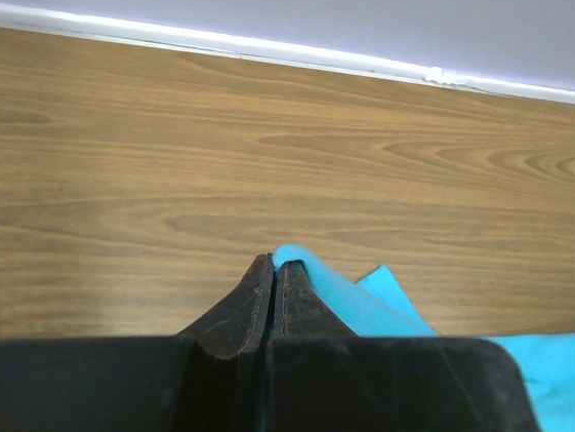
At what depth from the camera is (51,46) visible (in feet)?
0.989

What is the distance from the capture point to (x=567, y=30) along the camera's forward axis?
306 mm

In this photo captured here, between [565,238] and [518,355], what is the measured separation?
0.110 m

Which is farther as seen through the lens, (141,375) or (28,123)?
(28,123)

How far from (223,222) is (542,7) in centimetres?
27.8

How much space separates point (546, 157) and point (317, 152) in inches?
8.00

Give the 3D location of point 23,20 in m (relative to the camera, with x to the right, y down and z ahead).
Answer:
(-0.199, -0.147, 0.305)

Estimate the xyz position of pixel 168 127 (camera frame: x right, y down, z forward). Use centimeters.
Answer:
(-8.7, -6.5, 29.6)

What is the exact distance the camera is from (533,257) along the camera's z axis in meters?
0.308

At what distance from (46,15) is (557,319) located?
451 millimetres

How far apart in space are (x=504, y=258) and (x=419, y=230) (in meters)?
0.071

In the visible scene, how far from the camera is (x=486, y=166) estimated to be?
0.327 metres

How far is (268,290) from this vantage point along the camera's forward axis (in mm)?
105

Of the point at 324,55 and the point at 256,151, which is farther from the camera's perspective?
the point at 324,55

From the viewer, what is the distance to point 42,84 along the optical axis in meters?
0.291

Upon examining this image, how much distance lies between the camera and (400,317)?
257mm

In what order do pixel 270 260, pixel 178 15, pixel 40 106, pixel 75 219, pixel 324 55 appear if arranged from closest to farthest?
pixel 270 260
pixel 75 219
pixel 40 106
pixel 178 15
pixel 324 55

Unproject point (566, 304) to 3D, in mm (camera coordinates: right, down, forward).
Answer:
(214, 68, 300)

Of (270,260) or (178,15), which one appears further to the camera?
(178,15)

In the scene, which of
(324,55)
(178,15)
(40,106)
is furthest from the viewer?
(324,55)

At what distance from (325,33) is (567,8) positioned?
0.177 metres

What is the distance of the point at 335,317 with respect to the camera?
0.289 feet

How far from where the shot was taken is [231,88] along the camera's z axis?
31.4 centimetres
